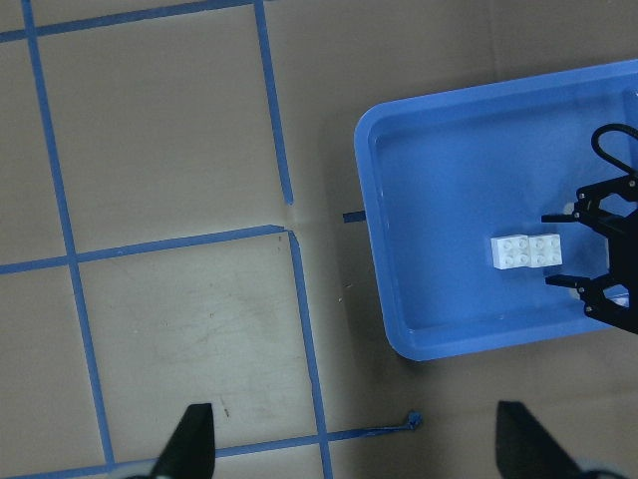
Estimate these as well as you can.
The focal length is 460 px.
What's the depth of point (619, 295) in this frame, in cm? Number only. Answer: 48.0
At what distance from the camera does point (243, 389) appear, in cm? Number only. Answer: 51.5
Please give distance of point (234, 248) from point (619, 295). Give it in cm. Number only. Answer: 40.8
